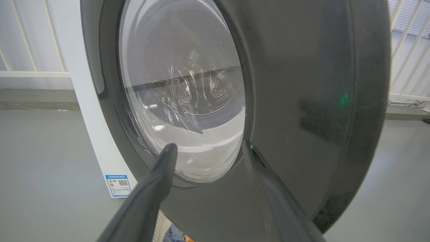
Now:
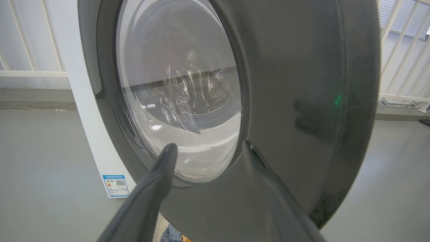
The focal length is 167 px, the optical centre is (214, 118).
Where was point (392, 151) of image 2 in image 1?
[396, 151]
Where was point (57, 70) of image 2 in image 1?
[60, 71]
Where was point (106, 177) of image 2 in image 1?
[109, 177]
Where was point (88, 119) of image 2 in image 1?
[90, 119]
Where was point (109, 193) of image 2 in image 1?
[111, 192]
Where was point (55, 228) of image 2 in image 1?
[57, 228]
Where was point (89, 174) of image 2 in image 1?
[91, 174]
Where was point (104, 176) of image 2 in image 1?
[107, 176]
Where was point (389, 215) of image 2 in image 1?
[393, 216]
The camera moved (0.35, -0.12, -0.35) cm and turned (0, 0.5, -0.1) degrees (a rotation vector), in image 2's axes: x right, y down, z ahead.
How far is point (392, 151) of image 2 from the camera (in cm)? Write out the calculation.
Same point in image 1: (396, 151)
Lens distortion: too large to triangulate
Estimated depth ≈ 102.9 cm
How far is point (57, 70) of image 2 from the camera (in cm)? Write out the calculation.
Same point in image 1: (60, 71)
Lens distortion: too large to triangulate
Estimated depth ≈ 108.6 cm
